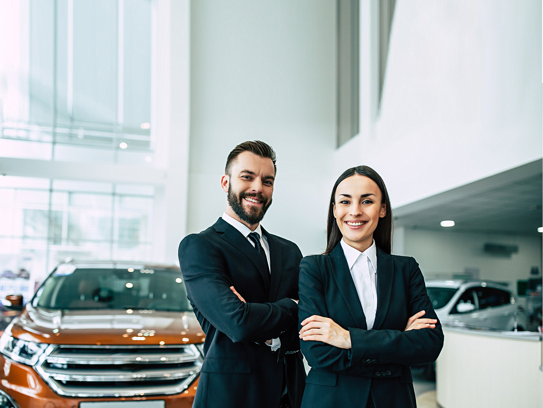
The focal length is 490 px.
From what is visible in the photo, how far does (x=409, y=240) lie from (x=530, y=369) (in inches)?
252

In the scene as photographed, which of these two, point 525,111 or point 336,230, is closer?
point 336,230

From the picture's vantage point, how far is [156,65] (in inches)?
348

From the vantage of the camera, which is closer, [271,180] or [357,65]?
[271,180]

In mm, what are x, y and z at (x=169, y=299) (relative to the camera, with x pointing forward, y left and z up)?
(3430, 721, -672)

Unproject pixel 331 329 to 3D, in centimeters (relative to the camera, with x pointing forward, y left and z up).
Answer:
(148, -18, -38)

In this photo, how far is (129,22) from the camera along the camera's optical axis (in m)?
9.22

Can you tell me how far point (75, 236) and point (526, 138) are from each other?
7.95 m

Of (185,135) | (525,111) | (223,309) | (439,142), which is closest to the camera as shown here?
(223,309)

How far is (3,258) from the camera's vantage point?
8836mm

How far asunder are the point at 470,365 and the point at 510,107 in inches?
92.7

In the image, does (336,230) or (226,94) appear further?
(226,94)

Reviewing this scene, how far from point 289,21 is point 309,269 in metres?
8.46

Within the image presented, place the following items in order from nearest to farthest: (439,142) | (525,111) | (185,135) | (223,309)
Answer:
(223,309)
(525,111)
(439,142)
(185,135)

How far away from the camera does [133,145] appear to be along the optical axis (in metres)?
9.22

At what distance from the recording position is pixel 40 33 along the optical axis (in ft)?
29.2

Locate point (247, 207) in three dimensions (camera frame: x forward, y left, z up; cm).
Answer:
(171, 8, -1)

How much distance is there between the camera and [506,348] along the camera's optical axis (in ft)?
13.5

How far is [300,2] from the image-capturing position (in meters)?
9.37

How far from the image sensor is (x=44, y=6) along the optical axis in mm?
8961

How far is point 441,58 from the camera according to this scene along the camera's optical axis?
5.46 m

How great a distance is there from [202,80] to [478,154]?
5302mm

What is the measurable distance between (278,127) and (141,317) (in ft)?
21.3
